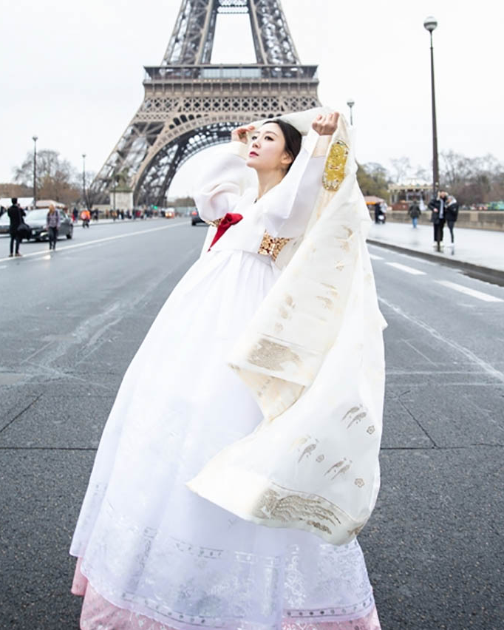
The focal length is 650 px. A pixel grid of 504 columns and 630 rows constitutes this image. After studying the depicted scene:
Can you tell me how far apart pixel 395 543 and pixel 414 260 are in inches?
575

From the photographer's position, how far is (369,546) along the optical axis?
244 centimetres

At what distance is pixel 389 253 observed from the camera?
18.9 meters

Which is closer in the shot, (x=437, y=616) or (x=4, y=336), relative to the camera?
(x=437, y=616)

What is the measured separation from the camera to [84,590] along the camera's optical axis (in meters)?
2.03

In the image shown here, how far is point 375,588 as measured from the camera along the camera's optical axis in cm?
217

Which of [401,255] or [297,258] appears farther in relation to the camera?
[401,255]

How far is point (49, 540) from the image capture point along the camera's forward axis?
243 cm

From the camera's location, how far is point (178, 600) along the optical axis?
175 centimetres

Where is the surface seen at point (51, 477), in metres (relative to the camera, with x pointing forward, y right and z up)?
(2.98, -0.91, -0.74)

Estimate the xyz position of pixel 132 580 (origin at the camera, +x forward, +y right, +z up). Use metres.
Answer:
(1.78, -0.32, -0.72)

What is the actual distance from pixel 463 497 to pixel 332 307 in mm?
1465

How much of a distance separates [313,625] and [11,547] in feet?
3.82

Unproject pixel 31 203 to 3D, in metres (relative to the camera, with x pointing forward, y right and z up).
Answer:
(55.06, -18.65, 9.41)

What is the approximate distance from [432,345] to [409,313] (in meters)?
1.92

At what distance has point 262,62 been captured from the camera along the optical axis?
5576cm

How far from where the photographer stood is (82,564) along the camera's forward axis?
1906 mm

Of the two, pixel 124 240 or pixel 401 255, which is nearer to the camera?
pixel 401 255

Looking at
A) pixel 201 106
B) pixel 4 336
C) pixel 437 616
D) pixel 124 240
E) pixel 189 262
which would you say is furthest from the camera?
pixel 201 106

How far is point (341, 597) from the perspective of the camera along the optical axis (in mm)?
1858

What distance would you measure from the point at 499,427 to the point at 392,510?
1369 millimetres

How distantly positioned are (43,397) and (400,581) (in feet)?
9.31

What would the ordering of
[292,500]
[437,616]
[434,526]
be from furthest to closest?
[434,526] → [437,616] → [292,500]
